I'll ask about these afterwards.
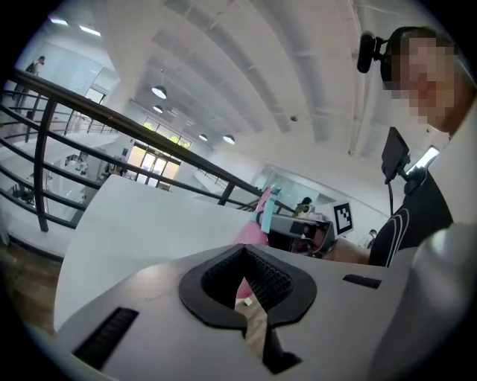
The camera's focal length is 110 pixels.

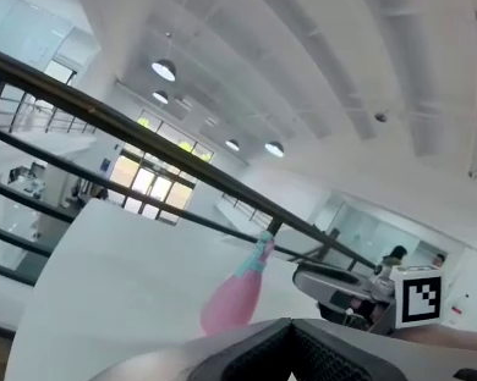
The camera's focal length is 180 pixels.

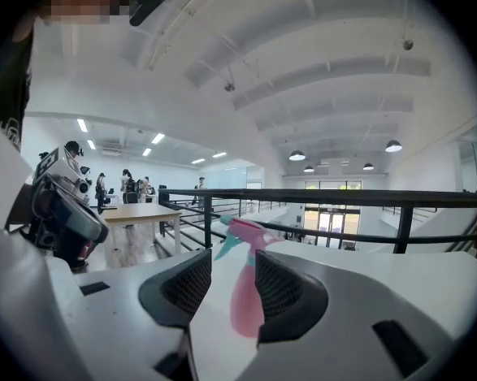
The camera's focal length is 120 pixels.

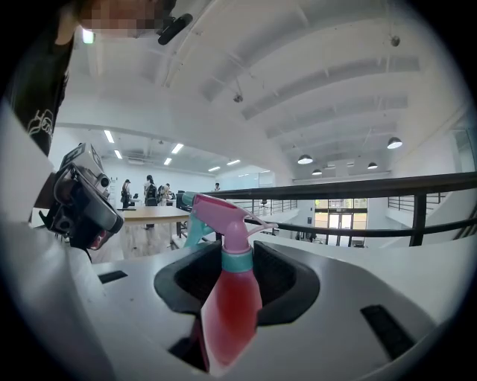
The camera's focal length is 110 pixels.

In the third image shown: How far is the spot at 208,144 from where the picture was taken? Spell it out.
Eleven feet
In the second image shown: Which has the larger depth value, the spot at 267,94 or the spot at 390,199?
The spot at 267,94
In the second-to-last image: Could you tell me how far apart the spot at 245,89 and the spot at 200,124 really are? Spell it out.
Six feet
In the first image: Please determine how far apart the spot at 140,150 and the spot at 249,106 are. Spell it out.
Twenty-three feet
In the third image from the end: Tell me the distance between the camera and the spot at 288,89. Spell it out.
Fifteen feet
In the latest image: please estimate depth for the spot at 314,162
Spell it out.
Twenty feet
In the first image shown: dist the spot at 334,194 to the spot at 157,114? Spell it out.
Thirty-three feet
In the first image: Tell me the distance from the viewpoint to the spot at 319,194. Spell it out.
Sixteen feet
